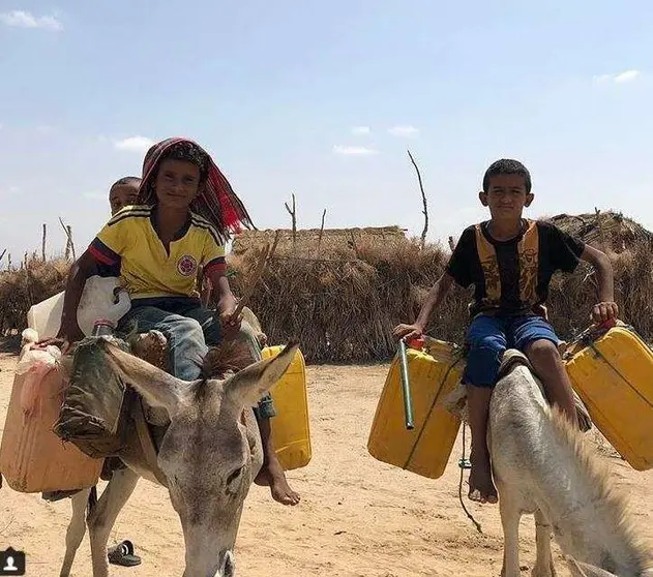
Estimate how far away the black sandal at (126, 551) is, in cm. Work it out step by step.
Edges: (107, 557), (140, 557)
Real size ≈ 23.4 cm
Apparent size = 140 - 107 = 33 px
Focal length ≈ 690 px
Distance from the camera = focal length · real size / apparent size = 690 · 23.4 / 33 = 489.3 cm
